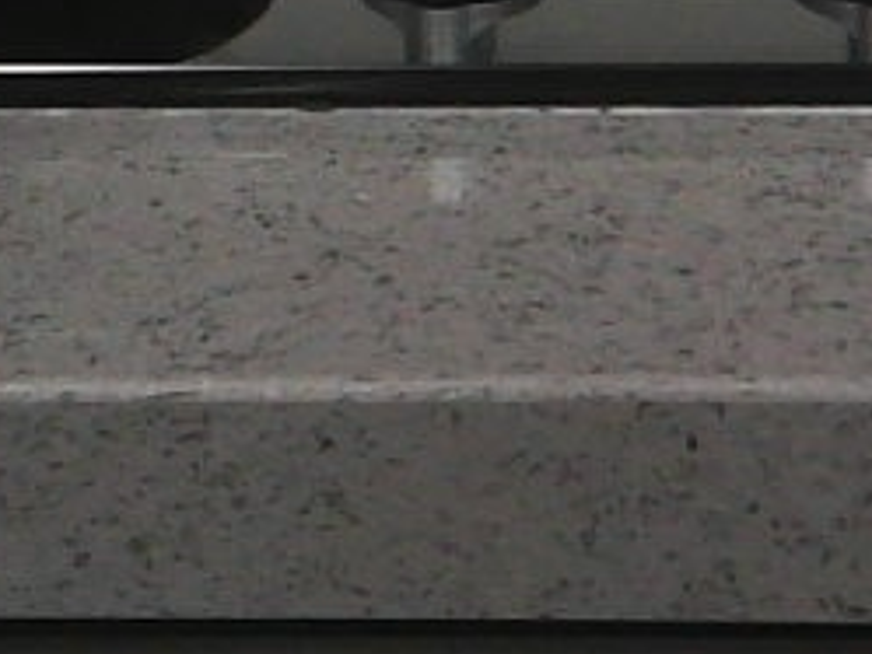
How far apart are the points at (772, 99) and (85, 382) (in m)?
0.13
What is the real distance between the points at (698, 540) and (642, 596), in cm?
1.3
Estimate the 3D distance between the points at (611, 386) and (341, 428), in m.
0.04
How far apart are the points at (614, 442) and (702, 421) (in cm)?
1.2
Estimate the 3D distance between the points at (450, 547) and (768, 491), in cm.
4.6
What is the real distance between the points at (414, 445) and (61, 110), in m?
0.12
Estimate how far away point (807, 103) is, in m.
0.31
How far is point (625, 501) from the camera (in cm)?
23.9
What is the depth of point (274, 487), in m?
0.24
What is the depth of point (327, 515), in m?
0.24
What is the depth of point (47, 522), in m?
0.24
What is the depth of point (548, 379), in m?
0.23
